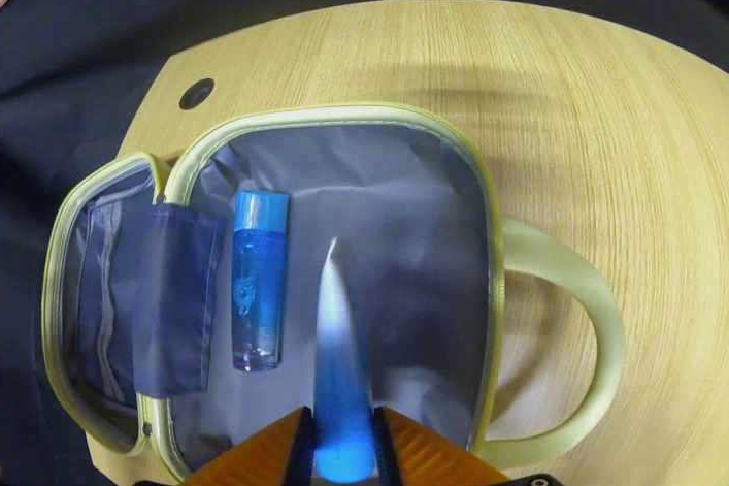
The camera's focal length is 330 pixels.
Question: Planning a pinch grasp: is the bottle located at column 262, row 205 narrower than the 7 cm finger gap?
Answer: yes

